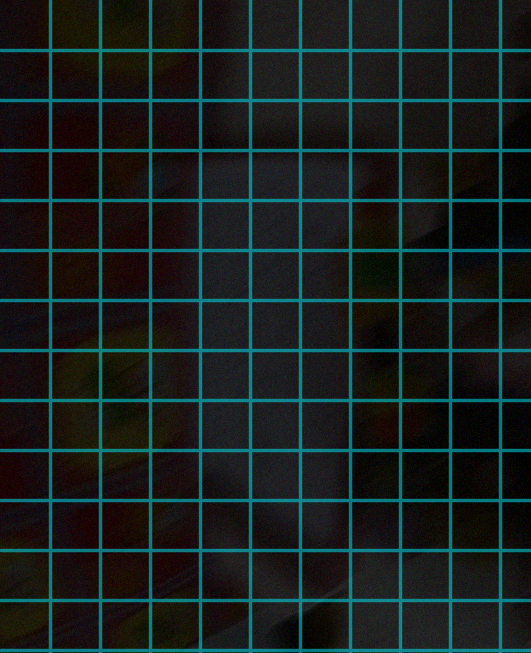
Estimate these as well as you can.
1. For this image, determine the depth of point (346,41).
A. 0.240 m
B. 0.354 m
A. 0.240 m
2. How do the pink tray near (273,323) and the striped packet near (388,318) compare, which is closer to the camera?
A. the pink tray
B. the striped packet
B. the striped packet
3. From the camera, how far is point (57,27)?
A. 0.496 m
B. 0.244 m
B. 0.244 m
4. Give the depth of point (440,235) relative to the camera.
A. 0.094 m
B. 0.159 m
A. 0.094 m
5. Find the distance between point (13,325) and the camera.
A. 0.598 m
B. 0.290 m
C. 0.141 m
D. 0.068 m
B. 0.290 m
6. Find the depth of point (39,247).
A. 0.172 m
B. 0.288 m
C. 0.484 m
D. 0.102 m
B. 0.288 m
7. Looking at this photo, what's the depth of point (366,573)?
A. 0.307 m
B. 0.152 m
A. 0.307 m
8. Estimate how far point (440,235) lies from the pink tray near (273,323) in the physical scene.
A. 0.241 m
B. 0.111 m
A. 0.241 m
